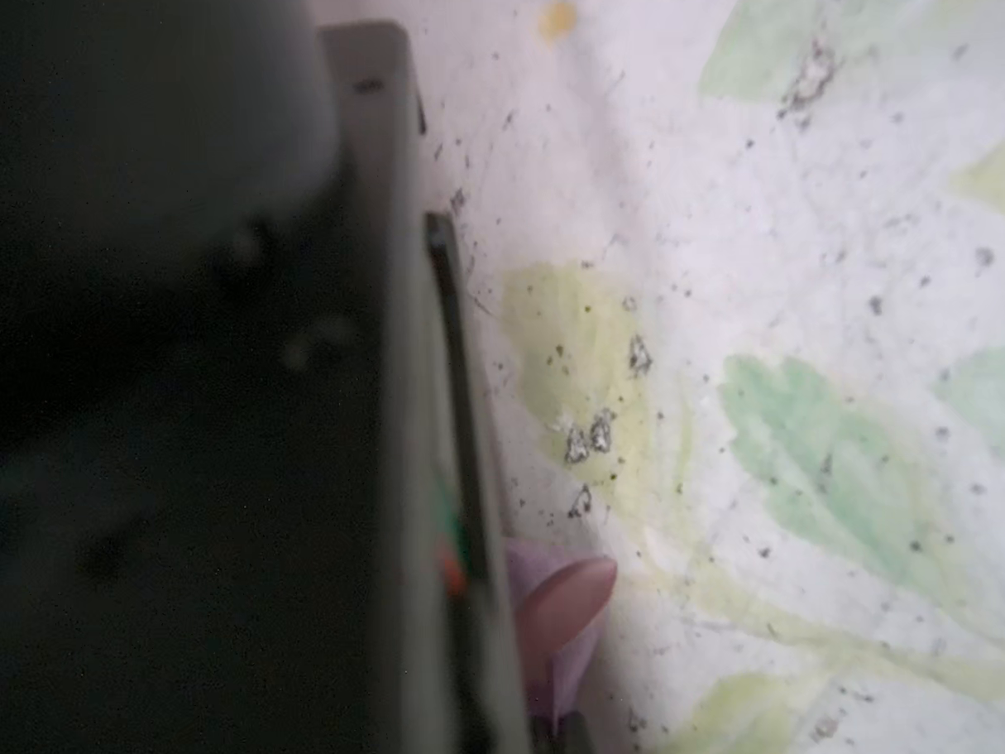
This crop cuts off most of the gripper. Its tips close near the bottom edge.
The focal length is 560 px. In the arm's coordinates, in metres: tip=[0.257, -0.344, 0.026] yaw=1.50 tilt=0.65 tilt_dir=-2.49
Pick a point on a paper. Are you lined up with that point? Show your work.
Paper: at (562, 608)
Spot straight below the gripper: (588, 709)
Gap right in the picture ≈ -0.004 m
Gap up in the picture ≈ 0.019 m
Picture right, in the arm's axes = (cos(yaw), sin(yaw)) = (cos(1.50), sin(1.50)) = (0.071, 0.997)
Picture up, in the arm's axes = (-sin(yaw), cos(yaw)) = (-0.997, 0.071)
Move = gap right × picture right + gap up × picture up = -0.004 × (0.071, 0.997) + 0.019 × (-0.997, 0.071) = (-0.019, -0.003) m
Target = tip + move = (0.257, -0.344) + (-0.019, -0.003) = (0.238, -0.347) m
Length of the move = √((-0.019)² + (-0.003)²) = 0.019 m
Lined up (within 0.02 m)? 0.019 < 0.02, so yes
